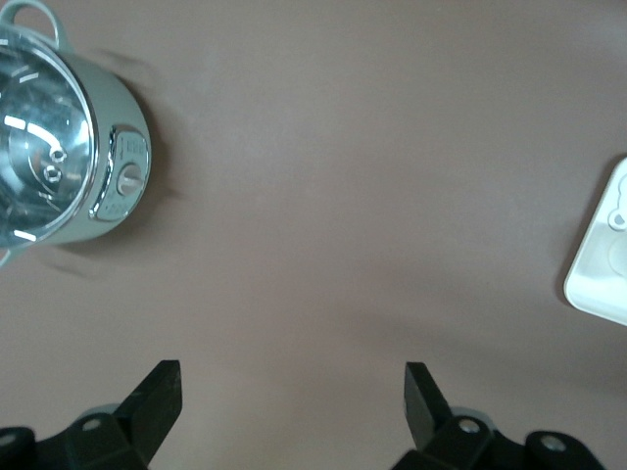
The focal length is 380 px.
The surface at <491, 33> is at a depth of 49.5 centimetres.
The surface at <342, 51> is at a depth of 50.9 centimetres.
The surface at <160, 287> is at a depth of 56.2 centimetres.
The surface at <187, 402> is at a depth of 58.1 centimetres.
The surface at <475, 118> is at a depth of 50.8 centimetres.
